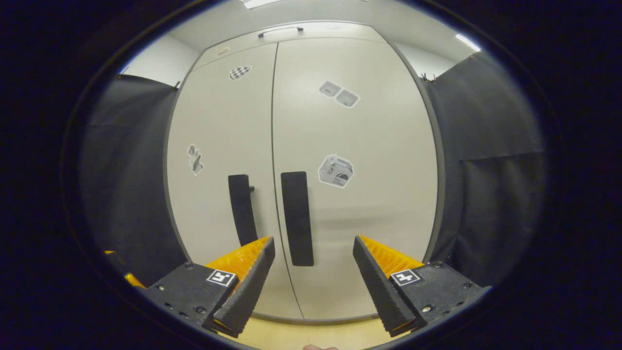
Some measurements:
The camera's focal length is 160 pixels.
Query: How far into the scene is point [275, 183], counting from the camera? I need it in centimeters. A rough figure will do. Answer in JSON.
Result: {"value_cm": 21}
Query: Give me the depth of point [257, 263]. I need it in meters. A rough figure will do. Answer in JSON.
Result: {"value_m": 0.09}
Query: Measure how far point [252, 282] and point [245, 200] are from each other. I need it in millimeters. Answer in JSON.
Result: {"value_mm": 127}
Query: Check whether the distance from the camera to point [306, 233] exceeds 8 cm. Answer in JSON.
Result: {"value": true}
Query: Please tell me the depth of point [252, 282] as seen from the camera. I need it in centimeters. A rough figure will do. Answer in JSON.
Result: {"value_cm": 7}
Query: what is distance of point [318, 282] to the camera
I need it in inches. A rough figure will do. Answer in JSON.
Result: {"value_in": 9}
